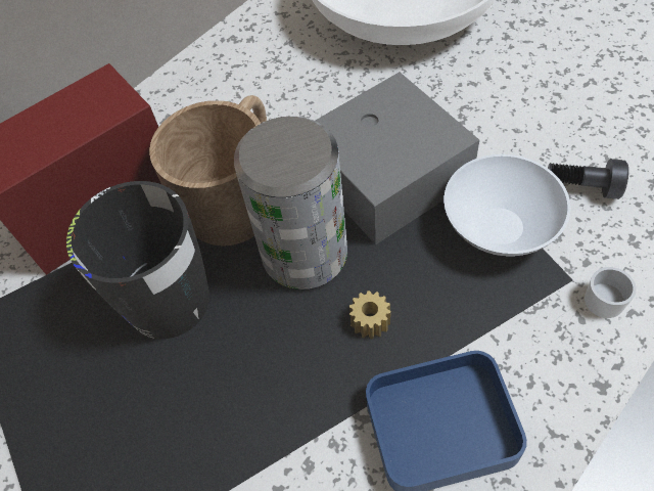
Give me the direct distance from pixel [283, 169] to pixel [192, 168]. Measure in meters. About 0.16 m.
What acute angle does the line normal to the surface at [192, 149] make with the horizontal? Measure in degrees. About 3 degrees.
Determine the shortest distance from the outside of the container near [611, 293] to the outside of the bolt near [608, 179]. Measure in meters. About 0.07 m.
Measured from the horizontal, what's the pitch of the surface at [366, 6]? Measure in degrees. About 2 degrees.
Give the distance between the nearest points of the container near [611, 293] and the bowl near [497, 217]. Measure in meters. About 0.03 m.
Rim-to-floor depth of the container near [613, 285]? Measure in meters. About 0.02 m.
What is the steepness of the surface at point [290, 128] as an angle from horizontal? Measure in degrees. About 0 degrees.
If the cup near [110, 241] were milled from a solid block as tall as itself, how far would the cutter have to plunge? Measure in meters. About 0.09 m.
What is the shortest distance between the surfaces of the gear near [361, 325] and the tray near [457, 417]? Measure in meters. About 0.03 m.
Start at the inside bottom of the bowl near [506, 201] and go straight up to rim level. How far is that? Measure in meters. About 0.03 m.
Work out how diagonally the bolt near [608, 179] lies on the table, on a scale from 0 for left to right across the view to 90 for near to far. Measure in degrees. About 11 degrees.
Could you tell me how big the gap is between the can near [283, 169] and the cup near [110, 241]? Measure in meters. About 0.04 m.
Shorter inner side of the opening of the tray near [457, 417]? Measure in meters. About 0.07 m.
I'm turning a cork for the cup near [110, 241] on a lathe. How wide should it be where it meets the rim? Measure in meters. About 0.07 m.
